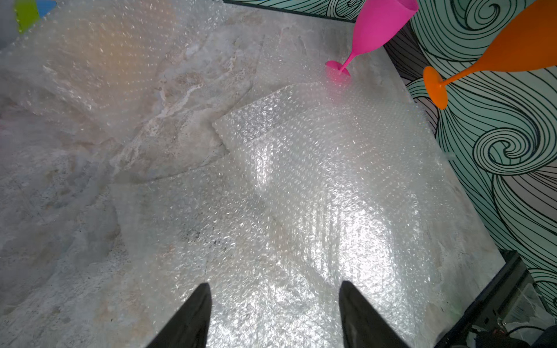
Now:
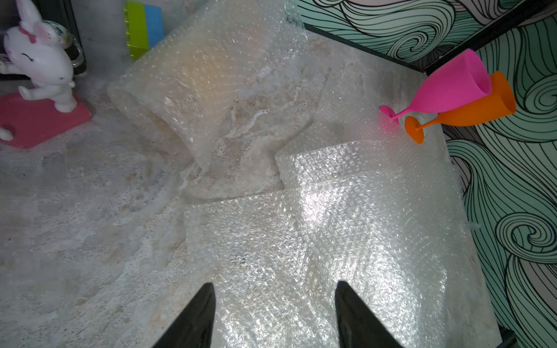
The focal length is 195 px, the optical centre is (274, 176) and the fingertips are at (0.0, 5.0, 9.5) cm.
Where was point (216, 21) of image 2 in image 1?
out of view
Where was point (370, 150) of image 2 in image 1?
[306, 92]
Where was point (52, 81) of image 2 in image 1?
out of view
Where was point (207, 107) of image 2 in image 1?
[108, 77]
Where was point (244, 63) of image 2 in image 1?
[153, 34]
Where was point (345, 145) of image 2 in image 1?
[279, 92]
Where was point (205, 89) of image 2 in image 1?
[98, 57]
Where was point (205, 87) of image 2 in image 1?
[97, 54]
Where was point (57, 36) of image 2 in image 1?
out of view
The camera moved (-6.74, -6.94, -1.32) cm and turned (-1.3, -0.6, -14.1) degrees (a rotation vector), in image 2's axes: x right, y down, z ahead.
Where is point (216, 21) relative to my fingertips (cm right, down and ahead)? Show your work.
Same point in image 1: out of view, so can't triangulate
Depth: about 22.5 cm
Right of the camera: about -6.7 cm
Down from the camera: about -16.9 cm
From the fingertips = (right, down, depth) - fingertips = (-6.7, -16.9, 22.5) - (0.0, 5.0, 9.5) = (-6.7, -21.9, 13.0) cm
Would the fingertips close on that exact spot? no
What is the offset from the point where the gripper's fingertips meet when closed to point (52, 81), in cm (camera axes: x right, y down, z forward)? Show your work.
Same point in image 1: out of view, so can't triangulate
Depth: about 17.1 cm
Right of the camera: about -19.5 cm
Down from the camera: about -7.9 cm
From the fingertips = (right, down, depth) - fingertips = (-19.5, -7.9, 17.1) - (0.0, 5.0, 9.5) = (-19.5, -12.9, 7.6) cm
Would the fingertips close on that exact spot? no
